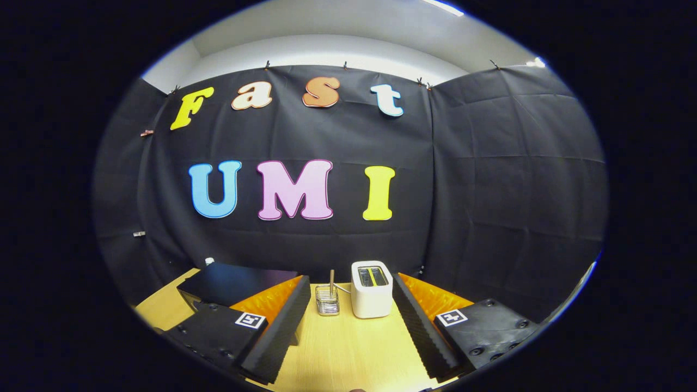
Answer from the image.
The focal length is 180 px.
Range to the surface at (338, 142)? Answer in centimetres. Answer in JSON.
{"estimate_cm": 88}
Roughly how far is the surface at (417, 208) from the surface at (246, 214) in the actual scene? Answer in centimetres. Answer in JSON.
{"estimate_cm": 96}
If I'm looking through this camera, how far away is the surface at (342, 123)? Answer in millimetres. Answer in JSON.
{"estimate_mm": 884}
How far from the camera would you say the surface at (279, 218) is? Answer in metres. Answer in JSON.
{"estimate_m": 0.84}
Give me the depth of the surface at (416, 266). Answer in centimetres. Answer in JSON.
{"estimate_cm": 107}
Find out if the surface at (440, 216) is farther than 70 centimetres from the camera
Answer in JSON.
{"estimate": true}
